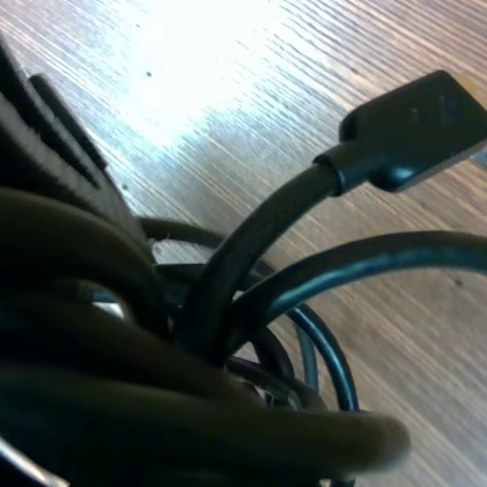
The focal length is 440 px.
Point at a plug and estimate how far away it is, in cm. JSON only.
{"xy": [424, 126], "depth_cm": 9.6}
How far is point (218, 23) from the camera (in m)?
0.213
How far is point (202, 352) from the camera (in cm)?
8.4
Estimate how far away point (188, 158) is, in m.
0.214
